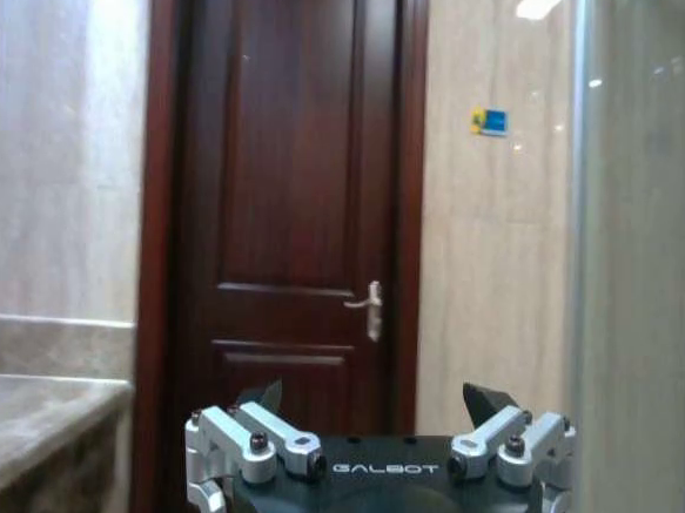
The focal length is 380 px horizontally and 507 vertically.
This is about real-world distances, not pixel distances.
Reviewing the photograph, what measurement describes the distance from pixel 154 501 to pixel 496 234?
1.21 metres

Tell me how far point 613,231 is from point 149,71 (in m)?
1.52

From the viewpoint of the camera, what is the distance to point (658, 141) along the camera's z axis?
128.8 centimetres

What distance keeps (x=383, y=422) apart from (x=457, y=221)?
1.789 ft

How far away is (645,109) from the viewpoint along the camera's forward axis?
4.195 feet

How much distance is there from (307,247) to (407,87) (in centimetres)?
50.0

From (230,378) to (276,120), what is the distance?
0.64m

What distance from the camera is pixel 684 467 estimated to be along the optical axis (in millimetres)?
1210

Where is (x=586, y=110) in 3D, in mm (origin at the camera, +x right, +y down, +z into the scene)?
(812, -362, 1245)

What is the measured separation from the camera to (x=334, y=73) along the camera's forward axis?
4.249ft

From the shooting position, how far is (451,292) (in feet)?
3.96

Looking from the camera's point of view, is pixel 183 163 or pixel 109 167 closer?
pixel 109 167

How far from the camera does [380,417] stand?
1.27 meters

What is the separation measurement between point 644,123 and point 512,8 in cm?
54.4

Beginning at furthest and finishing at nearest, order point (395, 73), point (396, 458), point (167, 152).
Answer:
point (395, 73) > point (167, 152) > point (396, 458)

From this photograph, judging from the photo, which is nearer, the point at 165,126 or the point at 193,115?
the point at 165,126

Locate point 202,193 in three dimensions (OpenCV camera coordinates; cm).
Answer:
(-44.1, -15.0, 123.1)

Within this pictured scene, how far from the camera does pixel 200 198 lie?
1229 millimetres

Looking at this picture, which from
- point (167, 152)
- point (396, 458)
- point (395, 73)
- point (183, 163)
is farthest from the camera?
point (395, 73)

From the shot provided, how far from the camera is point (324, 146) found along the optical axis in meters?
1.28

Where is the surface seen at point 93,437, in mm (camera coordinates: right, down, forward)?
(-610, 333, 948)

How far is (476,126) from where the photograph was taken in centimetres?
123.9
